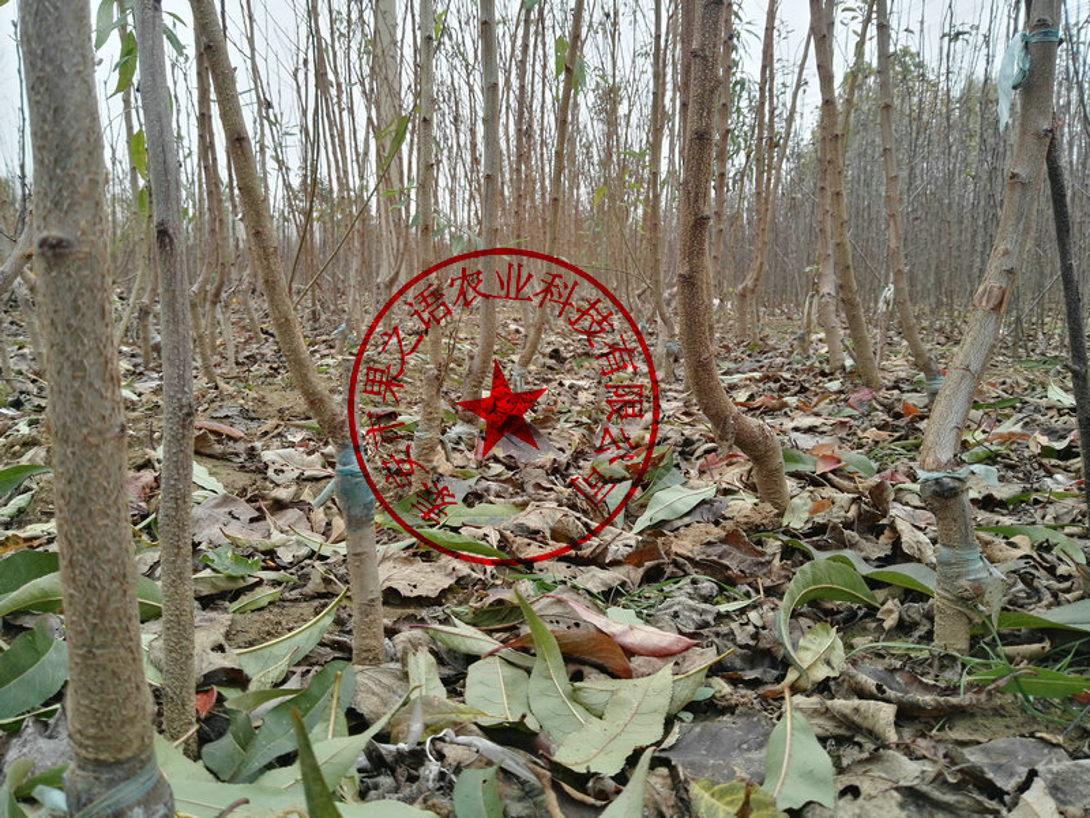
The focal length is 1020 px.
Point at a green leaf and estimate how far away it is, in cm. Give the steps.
Pixel: (677, 694)
Edges: (575, 698), (729, 652)
Span in pixels = sqrt((729 - 575)^2 + (698 - 652)^2) = 161 px
True span ≈ 9.8 cm
Distance from the camera = focal length * true span / span in pixels = 1020 * 9.8 / 161 = 62.1 cm
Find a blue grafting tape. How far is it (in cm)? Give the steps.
Pixel: (353, 488)
Edges: (342, 447), (361, 521)
Span in pixels = sqrt((361 - 342)^2 + (521 - 447)^2) = 76 px
True span ≈ 4.3 cm
Distance from the camera = focal length * true span / span in pixels = 1020 * 4.3 / 76 = 57.7 cm
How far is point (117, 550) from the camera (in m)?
0.428
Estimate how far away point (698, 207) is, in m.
0.727
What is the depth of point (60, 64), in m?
0.395
